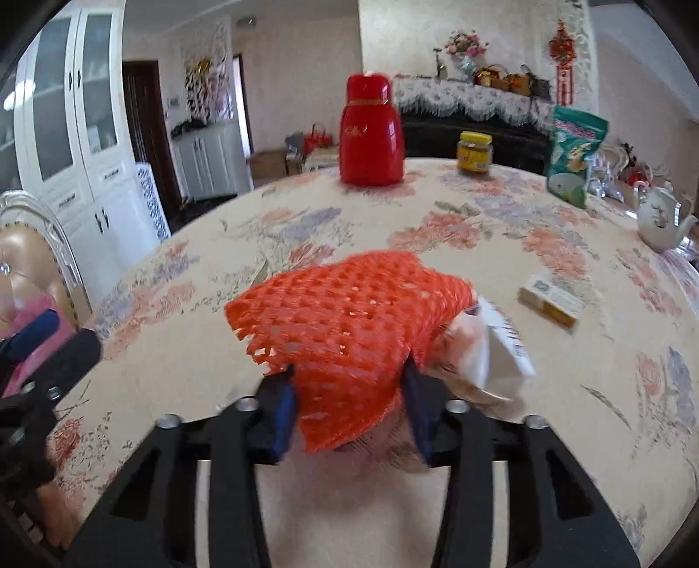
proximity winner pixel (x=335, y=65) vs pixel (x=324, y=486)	Pixel (x=324, y=486).
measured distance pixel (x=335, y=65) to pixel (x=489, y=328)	4024 mm.
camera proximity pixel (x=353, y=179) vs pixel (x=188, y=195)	Pixel (x=353, y=179).
